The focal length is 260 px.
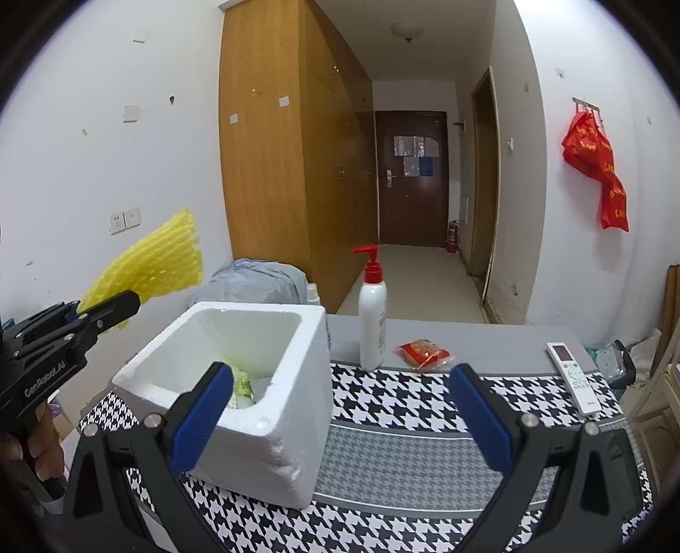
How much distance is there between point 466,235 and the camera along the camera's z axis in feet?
9.546

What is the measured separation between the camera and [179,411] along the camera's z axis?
69 millimetres

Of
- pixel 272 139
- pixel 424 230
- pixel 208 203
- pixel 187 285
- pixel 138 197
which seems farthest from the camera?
pixel 424 230

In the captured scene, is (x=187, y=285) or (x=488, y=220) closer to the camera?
(x=187, y=285)

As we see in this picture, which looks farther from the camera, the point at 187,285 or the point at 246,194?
the point at 246,194

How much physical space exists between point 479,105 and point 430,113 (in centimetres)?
127.5

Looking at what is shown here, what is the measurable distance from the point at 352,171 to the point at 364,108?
1093 millimetres

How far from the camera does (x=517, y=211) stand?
1296 millimetres

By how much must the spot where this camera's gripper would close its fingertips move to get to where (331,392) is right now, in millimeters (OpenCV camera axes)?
(-13, 99, 194)

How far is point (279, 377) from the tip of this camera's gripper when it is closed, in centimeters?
7.9

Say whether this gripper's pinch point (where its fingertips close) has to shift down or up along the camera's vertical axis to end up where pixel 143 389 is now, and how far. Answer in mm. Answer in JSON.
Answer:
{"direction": "down", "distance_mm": 47}

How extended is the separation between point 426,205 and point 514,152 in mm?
2320

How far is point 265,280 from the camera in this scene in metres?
1.388

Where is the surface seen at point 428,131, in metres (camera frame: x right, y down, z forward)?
(1.238, -2.224, 3.027)

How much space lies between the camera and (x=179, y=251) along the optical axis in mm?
151

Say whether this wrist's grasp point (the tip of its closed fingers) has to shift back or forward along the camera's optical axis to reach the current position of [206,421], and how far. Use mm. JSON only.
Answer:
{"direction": "back", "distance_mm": 51}

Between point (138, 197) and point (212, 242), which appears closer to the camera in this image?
point (138, 197)

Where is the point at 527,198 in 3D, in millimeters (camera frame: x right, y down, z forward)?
(1057, -515, 1131)

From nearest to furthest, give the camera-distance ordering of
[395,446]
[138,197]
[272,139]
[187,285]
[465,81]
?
[187,285]
[395,446]
[138,197]
[272,139]
[465,81]

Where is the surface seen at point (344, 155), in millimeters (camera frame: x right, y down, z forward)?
(36, -1131, 1999)

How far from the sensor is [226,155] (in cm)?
137.9

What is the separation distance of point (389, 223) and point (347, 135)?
189.2 centimetres

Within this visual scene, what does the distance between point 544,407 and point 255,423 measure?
40.0 cm

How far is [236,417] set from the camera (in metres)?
0.147

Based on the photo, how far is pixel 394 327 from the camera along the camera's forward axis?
52.7cm

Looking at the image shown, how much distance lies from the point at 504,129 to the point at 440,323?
5.580 ft

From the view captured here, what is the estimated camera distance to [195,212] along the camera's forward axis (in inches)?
50.62
